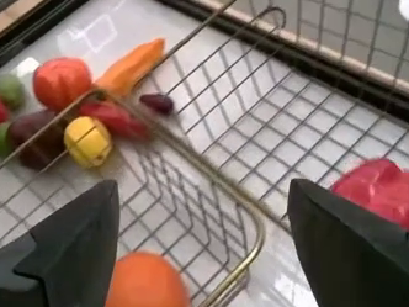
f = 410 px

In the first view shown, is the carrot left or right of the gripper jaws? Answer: Left.
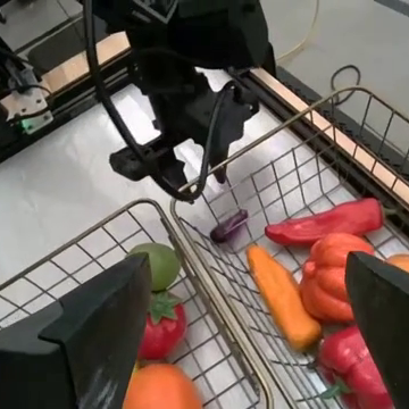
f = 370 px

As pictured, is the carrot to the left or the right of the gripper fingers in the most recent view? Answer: Right.
